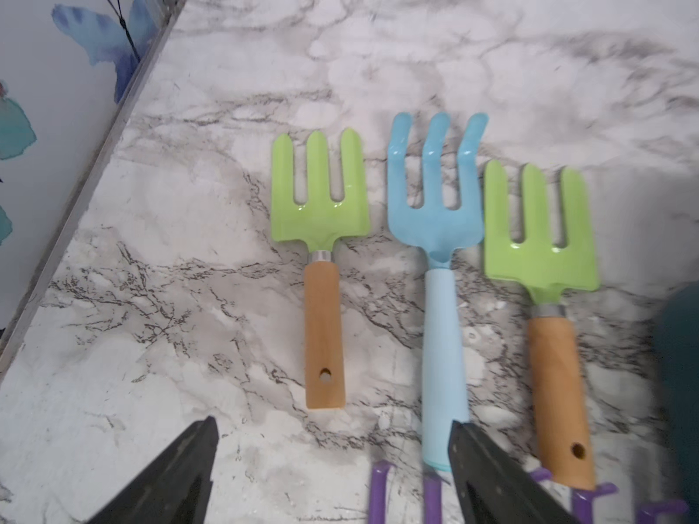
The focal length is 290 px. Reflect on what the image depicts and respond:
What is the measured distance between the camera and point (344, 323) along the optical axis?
0.190 metres

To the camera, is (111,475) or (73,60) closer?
(111,475)

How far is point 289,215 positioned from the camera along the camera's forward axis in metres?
0.207

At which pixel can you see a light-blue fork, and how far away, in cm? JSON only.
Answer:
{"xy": [435, 217], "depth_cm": 20.5}

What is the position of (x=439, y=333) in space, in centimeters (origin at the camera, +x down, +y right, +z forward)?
(3.8, 5.0, 17.0)

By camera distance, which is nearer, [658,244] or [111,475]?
[111,475]

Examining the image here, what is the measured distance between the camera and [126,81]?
0.974 feet

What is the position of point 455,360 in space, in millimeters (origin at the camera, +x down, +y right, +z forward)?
(51, 57, 164)

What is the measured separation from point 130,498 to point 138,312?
0.162 metres

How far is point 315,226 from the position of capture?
205 mm

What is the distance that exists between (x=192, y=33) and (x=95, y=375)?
10.94 inches

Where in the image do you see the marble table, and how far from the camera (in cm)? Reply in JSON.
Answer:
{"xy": [160, 318], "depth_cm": 18.8}

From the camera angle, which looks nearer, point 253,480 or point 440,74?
point 253,480

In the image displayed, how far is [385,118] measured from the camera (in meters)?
0.238

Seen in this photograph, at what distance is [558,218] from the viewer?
8.43 inches

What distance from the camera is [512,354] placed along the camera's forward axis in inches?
7.38

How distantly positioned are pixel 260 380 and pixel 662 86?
0.367 meters

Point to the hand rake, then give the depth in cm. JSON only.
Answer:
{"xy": [323, 272], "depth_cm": 18.0}

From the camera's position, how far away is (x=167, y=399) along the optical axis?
17.4 centimetres

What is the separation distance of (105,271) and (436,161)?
0.248m
